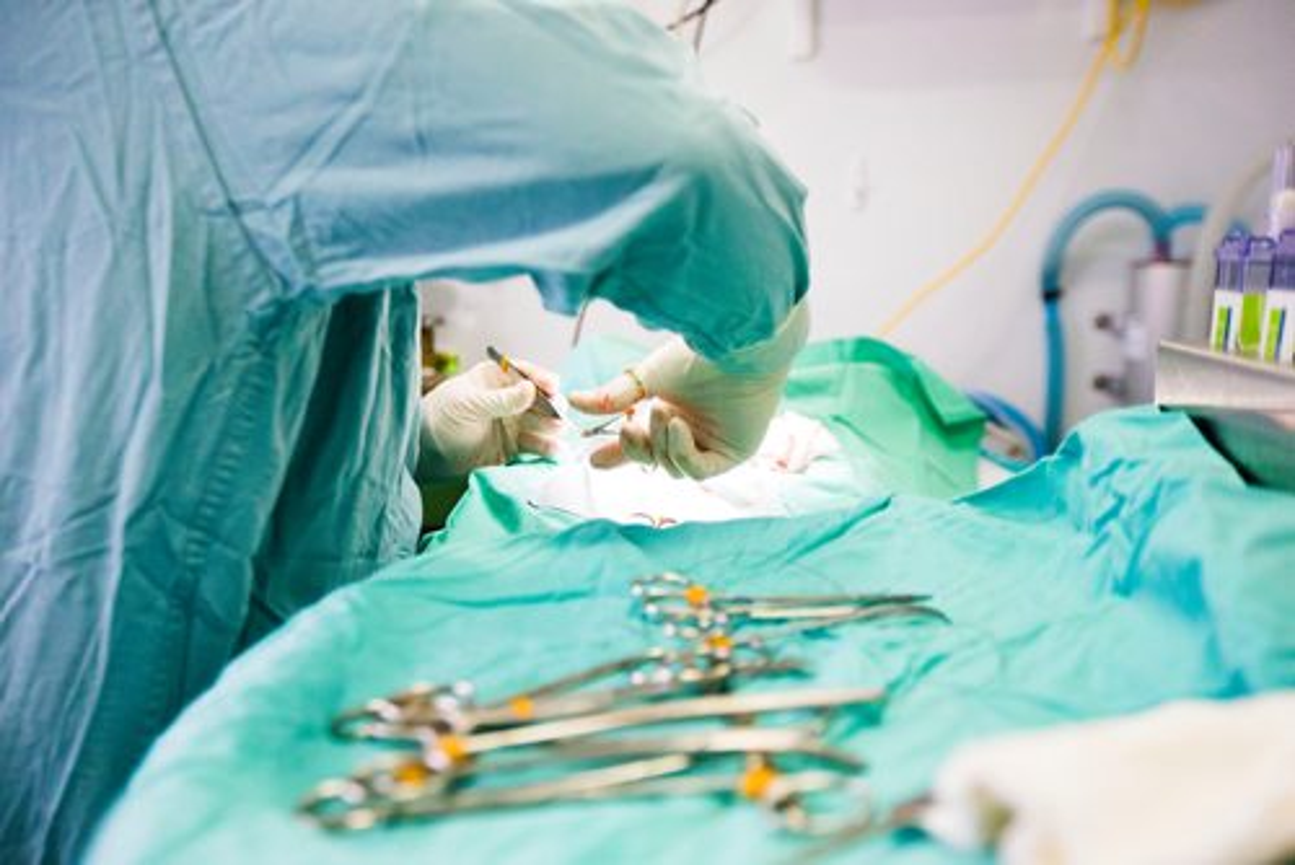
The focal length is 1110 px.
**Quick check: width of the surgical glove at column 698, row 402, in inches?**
about 3.6 in

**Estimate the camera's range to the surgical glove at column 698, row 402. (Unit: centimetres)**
about 72.3 cm

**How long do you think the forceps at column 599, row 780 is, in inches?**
about 7.7 in

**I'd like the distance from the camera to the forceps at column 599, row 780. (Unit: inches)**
about 15.4 in

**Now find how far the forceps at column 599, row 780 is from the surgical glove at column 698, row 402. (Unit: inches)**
about 14.4 in

